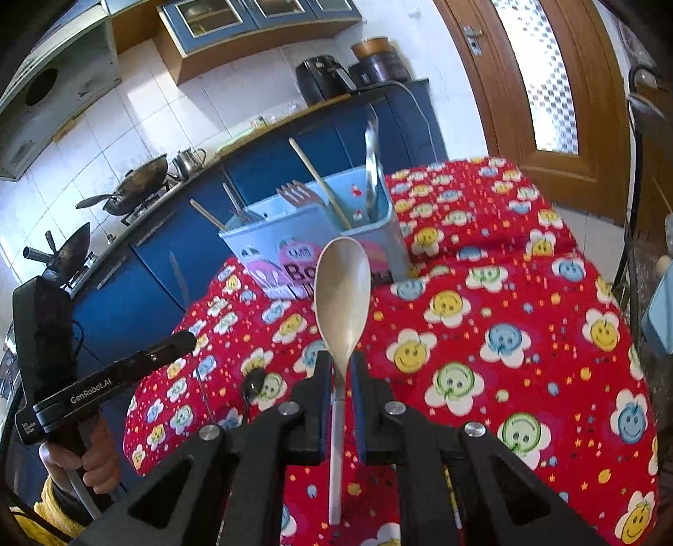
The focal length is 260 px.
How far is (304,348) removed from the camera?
9.46 inches

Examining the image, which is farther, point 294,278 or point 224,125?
point 224,125

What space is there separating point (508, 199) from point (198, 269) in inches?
32.95

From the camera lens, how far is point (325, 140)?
0.929 metres

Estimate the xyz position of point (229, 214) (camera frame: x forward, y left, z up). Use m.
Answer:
(0.788, 0.349, 0.197)

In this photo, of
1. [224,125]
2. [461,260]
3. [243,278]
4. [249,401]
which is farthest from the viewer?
[224,125]

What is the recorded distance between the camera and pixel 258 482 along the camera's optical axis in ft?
0.147

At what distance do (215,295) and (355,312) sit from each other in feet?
1.240

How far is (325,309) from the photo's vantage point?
0.135 m

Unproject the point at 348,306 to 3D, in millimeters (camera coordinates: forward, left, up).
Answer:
(132, -6, -17)

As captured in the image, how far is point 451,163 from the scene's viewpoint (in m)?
0.453

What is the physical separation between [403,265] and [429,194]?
0.584 feet

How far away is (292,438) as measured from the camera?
6.7cm

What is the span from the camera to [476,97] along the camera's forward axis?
40.07 inches

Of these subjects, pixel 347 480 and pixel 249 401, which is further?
pixel 249 401

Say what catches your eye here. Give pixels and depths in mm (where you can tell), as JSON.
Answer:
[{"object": "black spoon", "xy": [255, 379], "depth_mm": 232}, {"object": "beige spoon", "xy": [342, 291], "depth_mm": 136}, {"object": "wooden door", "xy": [550, 104]}, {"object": "box", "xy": [376, 247], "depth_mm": 241}, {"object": "red smiley tablecloth", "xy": [508, 337], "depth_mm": 156}]

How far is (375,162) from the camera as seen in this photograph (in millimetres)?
226

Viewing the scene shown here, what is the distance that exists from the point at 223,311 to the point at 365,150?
3.144 feet
